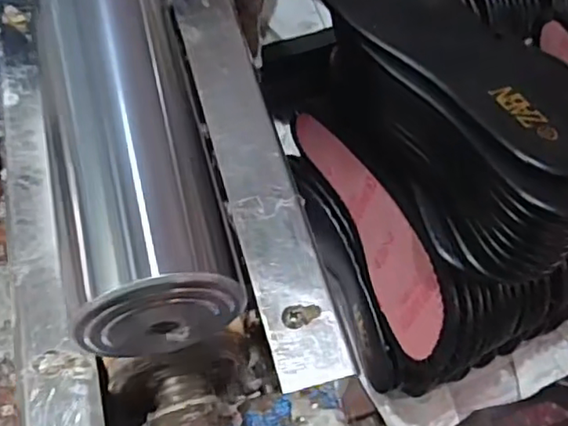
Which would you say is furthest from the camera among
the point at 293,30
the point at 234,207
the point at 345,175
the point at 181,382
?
the point at 293,30

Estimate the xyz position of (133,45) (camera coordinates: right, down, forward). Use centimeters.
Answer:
(-5.8, -6.4, 23.8)

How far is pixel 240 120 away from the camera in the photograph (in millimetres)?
299

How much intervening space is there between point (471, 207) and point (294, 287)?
0.16 metres

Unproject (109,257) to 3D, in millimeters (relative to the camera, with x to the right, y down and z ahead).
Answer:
(-53, 13, 186)

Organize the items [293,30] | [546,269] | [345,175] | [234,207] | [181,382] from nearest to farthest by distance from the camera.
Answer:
[181,382] < [234,207] < [546,269] < [345,175] < [293,30]

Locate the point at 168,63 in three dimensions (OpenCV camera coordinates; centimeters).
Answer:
(-4.5, -5.9, 24.2)

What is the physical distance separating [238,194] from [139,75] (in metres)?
0.07

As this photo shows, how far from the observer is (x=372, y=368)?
0.48 meters

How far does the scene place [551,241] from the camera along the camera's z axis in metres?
0.34

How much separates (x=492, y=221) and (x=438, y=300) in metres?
0.07

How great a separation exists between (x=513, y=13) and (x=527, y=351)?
13.89 inches

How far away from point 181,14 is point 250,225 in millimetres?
136

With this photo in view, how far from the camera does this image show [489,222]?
1.180ft

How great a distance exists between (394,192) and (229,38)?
158 millimetres

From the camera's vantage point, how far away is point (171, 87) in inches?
9.26

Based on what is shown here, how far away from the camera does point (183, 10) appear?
13.21 inches

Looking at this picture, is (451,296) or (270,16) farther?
(270,16)

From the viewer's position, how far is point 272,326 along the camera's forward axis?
247 mm

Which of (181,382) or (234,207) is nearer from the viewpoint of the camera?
(181,382)

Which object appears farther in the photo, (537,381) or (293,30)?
(293,30)

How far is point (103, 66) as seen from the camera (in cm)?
22.6

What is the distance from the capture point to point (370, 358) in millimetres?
476
